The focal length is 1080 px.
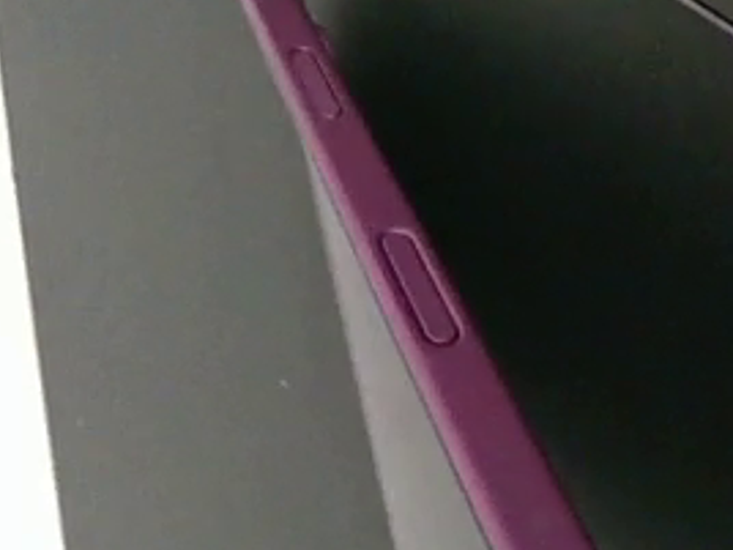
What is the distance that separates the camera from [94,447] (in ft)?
1.368

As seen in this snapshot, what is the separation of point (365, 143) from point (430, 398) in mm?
41

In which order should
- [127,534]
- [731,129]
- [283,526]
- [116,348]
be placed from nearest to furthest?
[731,129] → [283,526] → [116,348] → [127,534]

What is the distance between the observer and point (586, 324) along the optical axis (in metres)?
0.135

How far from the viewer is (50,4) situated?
13.32 inches

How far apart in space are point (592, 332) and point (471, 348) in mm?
37

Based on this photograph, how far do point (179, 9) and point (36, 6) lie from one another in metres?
0.132

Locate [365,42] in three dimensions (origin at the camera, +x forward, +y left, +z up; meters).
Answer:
(0.170, 0.000, 0.036)

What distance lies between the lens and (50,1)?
0.338m

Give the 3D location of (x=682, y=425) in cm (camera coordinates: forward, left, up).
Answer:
(12.2, -3.7, -1.7)

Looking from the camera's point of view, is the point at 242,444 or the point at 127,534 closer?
the point at 242,444

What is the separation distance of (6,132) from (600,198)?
1.168ft

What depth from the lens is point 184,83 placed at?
9.71 inches

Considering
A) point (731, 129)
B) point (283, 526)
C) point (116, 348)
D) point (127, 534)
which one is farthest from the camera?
point (127, 534)

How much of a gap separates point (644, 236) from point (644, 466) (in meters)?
0.029

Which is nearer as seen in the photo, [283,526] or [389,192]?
[389,192]

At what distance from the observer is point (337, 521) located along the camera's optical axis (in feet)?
0.723

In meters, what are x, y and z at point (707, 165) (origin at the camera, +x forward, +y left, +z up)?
(0.110, -0.036, 0.012)

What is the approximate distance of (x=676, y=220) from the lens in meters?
0.116

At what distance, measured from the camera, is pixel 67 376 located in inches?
16.94

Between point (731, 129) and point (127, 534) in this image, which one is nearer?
point (731, 129)

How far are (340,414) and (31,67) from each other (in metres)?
0.224

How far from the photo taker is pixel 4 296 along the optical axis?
0.461 m
